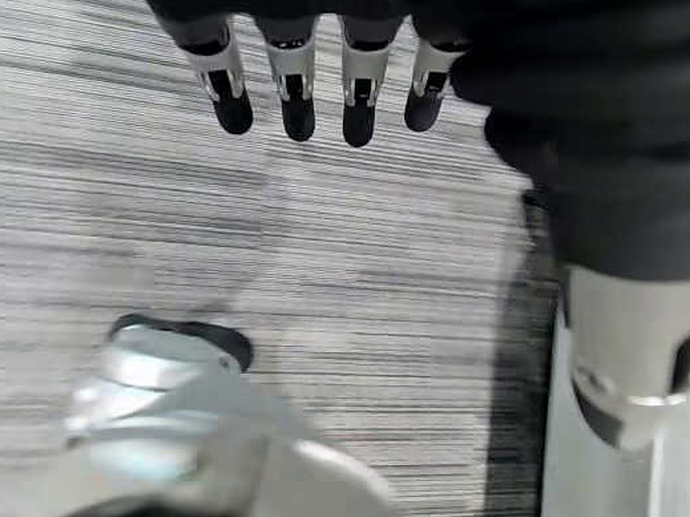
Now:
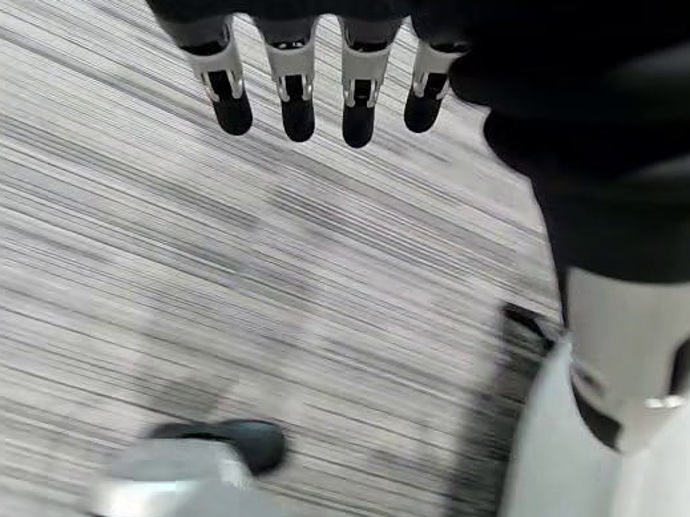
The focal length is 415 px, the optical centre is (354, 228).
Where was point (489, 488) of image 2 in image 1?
[536, 363]
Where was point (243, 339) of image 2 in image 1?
[284, 289]
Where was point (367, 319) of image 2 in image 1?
[393, 242]
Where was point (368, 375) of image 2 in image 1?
[406, 292]
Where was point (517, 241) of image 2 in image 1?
hidden
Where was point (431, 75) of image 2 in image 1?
on the gripper
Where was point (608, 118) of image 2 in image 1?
on the gripper
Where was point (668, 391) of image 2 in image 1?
on the gripper
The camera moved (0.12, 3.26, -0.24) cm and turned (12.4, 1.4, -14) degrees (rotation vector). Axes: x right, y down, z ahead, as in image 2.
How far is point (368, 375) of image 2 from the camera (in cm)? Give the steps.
In image 1: (406, 292)
Lens distortion: small
Without the rotation = (406, 292) rotated by (-12.4, -1.4, 14) degrees = (369, 398)
Disparity in y = 398 − 375 = 23 px
Pixels from centre = 398 − 228 = 170 px
Depth = (focal length × move down − pixels from centre × move ahead) / disparity = (415 × 3.26 − 170 × (-0.24)) / 23 = (1352.9 − (-40.8)) / 23 = 1393.7 / 23 = 60.6 cm
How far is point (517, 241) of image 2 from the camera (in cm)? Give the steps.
In image 1: hidden, so can't triangulate
Estimated depth ≈ 71.6 cm
